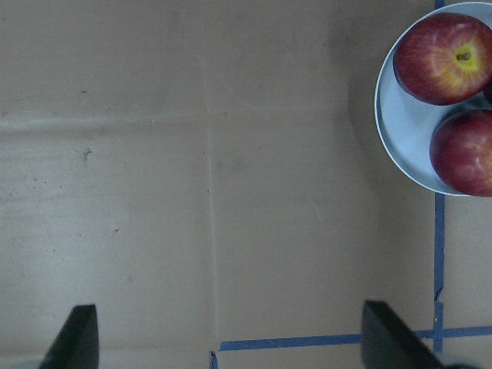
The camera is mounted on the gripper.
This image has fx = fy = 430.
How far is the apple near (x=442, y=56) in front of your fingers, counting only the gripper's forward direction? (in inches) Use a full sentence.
Depth-wise, along the approach, the apple near (x=442, y=56) lies in front of the fingers by 8.0 in.
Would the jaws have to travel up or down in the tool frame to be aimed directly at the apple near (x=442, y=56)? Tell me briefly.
Shift up.
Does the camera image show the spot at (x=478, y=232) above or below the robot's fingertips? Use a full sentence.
In the camera image, the spot at (x=478, y=232) is above the robot's fingertips.
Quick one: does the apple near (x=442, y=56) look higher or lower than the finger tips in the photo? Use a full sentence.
In the photo, the apple near (x=442, y=56) appears higher than the finger tips.
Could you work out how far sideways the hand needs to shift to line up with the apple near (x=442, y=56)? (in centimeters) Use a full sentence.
The left/right displacement of the apple near (x=442, y=56) relative to the tool tip is 18.9 cm right.
